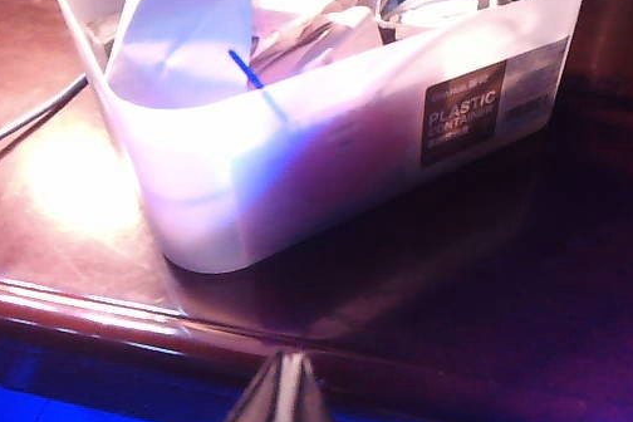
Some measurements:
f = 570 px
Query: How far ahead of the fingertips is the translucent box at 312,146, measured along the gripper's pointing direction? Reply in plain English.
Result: Only counting the approach direction, the translucent box at 312,146 is forward of the fingertip plane by 4.9 inches.
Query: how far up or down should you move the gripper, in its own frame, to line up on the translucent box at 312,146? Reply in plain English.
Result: The up/down move of the end effector in its own frame that lines it up with the translucent box at 312,146 is 1.2 inches down.
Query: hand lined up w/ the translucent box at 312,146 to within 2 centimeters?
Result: No
